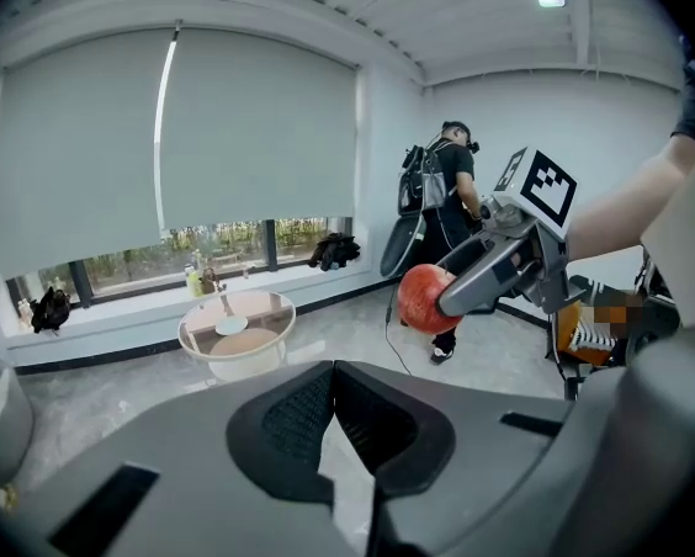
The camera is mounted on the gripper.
The camera is separated from the spot at pixel (219, 216) by 1.37m.
By my estimate, the spot at pixel (285, 104) is 1.33m from the camera.
Measured point to point, the spot at pixel (351, 276) and the spot at pixel (219, 216) are 1.59m apart.
The distance between the lens and the spot at pixel (392, 139) is 2.01m.
From the viewpoint of this photo, the spot at pixel (233, 237) is 1.69m away.
The camera's distance to the spot at pixel (351, 276) comes out to 2.32m.
The spot at pixel (369, 100) and the spot at pixel (392, 139) sit about 0.57m from each other.
